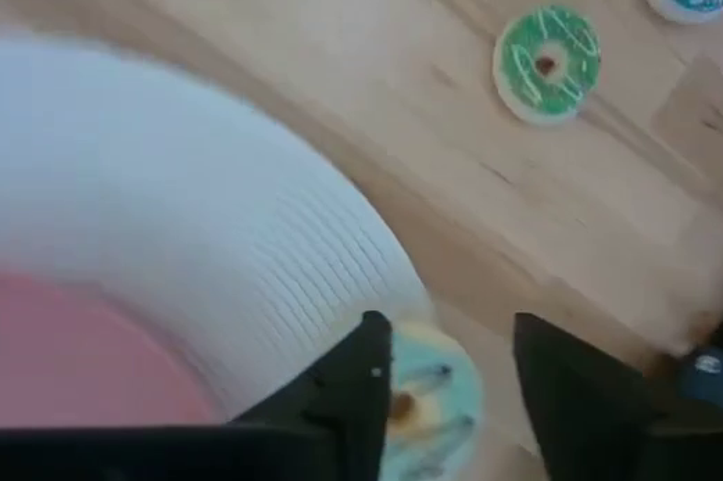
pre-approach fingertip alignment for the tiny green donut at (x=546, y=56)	Right: 1.9 inches, then up: 2.7 inches
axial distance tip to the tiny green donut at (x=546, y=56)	4.7 inches
